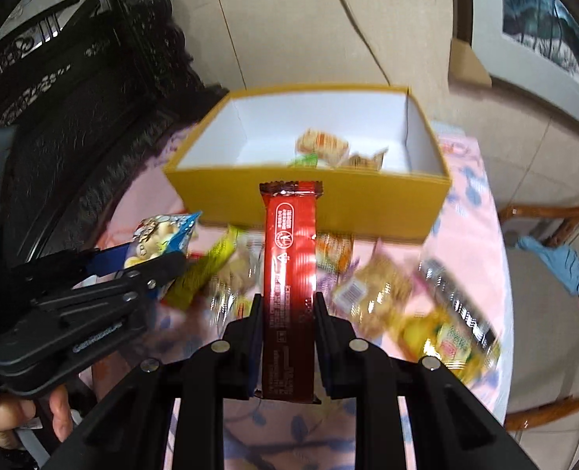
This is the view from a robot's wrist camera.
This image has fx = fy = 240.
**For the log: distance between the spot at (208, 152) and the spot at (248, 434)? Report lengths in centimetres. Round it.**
39 centimetres.

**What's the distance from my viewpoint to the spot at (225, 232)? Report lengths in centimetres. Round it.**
34 centimetres.

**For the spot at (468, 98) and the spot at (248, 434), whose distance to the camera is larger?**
The spot at (468, 98).

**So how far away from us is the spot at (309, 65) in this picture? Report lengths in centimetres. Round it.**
43 centimetres.

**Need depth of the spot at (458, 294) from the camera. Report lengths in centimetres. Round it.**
20 centimetres.

